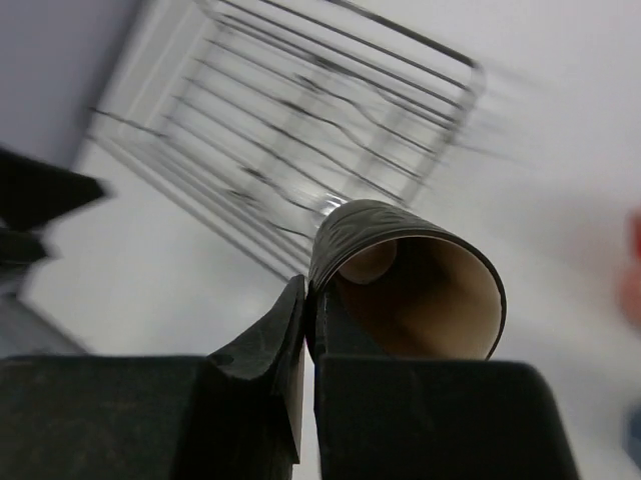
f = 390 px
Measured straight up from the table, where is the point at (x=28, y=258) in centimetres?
31.7 cm
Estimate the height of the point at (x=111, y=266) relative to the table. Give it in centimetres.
0.0 cm
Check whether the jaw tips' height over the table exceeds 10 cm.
Yes
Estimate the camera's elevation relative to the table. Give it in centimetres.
44.2 cm
